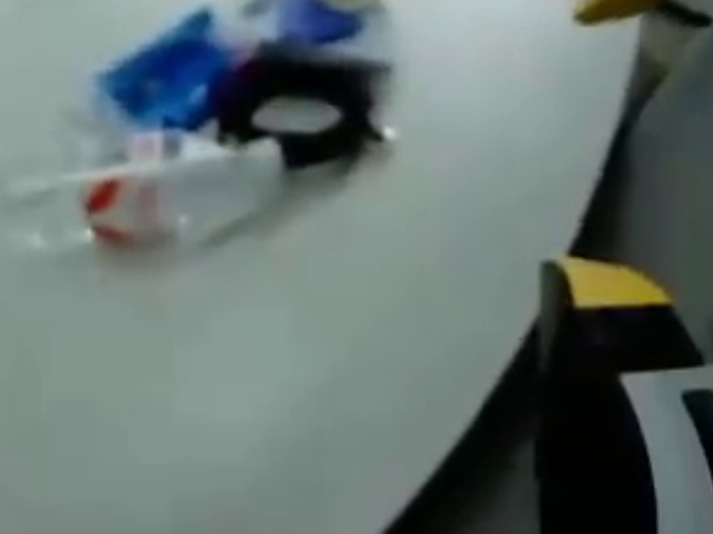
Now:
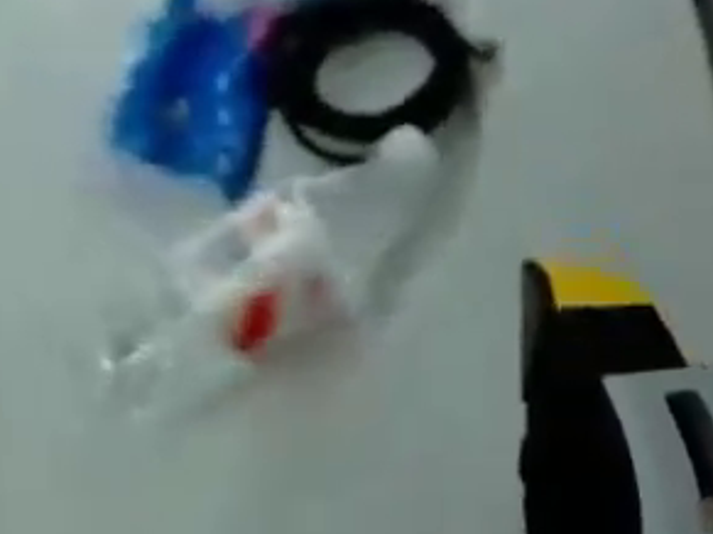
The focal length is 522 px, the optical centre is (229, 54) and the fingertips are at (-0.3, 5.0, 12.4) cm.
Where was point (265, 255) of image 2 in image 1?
[134, 167]
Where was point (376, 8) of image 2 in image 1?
[325, 80]
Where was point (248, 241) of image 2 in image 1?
[129, 155]
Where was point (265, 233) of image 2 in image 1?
[143, 155]
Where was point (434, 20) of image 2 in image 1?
[358, 102]
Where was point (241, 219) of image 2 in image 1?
[133, 142]
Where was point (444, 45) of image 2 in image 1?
[353, 118]
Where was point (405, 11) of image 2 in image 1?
[343, 89]
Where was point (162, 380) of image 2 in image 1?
[38, 217]
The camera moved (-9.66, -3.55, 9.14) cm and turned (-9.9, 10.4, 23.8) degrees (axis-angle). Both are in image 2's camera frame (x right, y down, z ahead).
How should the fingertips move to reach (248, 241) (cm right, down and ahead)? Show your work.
Match in image 1: (129, 155)
Lens distortion: small
Without the rotation = (129, 155) rotated by (9.9, -10.4, -23.8) degrees = (65, 120)
Shift in x = 65 − 248 = -183 px
Pixels from centre = 65 − 229 = -164 px
Depth = (focal length × move right − pixels from centre × move ahead) ÷ shift = (522 × (-9.66) − (-164) × 9.14) ÷ (-183) = (-5042.52 − (-1498.96)) ÷ (-183) = -3543.56 ÷ (-183) = 19.4 cm
Right of the camera ≈ 0.8 cm
Down from the camera ≈ 7.2 cm
From the fingertips = (right, down, depth) − fingertips = (0.8, 7.2, 19.4) − (-0.3, 5.0, 12.4) = (1.1, 2.2, 7.0) cm
Between the fingers? no
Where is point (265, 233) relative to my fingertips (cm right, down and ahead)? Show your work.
Match in image 1: (143, 155)
Lens distortion: small
Without the rotation = (143, 155) rotated by (9.9, -10.4, -23.8) degrees = (79, 114)
Shift in x = 79 − 265 = -186 px
Pixels from centre = 79 − 229 = -150 px
Depth = (focal length × move right − pixels from centre × move ahead) ÷ shift = (522 × (-9.66) − (-150) × 9.14) ÷ (-186) = (-5042.52 − (-1371)) ÷ (-186) = -3671.52 ÷ (-186) = 19.7 cm
Right of the camera ≈ 1.4 cm
Down from the camera ≈ 7.1 cm
From the fingertips = (right, down, depth) − fingertips = (1.4, 7.1, 19.7) − (-0.3, 5.0, 12.4) = (1.7, 2.1, 7.3) cm
Between the fingers? no
